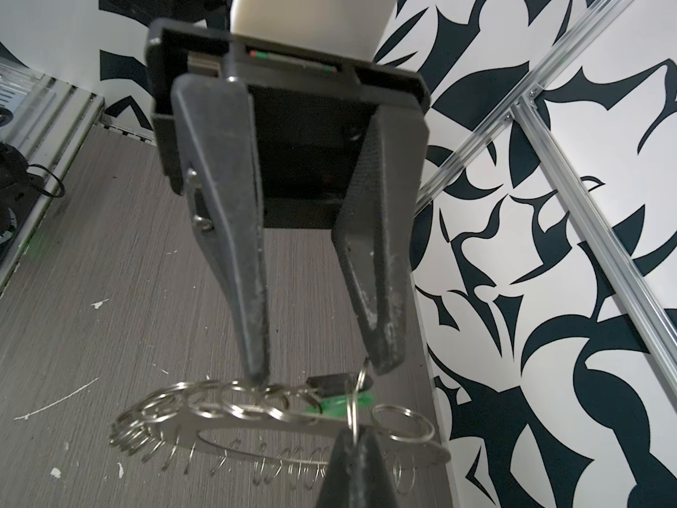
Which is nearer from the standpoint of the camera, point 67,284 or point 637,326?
point 637,326

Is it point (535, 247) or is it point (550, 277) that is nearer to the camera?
point (550, 277)

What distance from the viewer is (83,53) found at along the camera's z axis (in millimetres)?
606

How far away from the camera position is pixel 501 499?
0.56 m

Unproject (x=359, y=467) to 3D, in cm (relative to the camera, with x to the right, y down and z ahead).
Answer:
(0.5, 4.6, 7.7)

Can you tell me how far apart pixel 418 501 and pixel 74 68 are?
93.7 centimetres

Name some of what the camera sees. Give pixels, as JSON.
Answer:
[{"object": "green tag", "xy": [339, 401]}, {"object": "flat silvery ring", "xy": [272, 429]}]

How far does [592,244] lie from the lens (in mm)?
484

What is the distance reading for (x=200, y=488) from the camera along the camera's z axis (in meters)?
0.44

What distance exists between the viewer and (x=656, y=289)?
42.9 cm

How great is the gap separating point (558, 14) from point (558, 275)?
437 millimetres

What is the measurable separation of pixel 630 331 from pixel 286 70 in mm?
564

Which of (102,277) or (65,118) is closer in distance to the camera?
(102,277)

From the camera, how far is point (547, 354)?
1.778 ft

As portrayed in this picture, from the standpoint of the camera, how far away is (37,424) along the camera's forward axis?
0.40 metres

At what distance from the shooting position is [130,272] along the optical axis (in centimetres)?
53.3

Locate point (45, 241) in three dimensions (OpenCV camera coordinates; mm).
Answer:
(-416, -18, 501)

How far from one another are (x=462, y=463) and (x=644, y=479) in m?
0.30
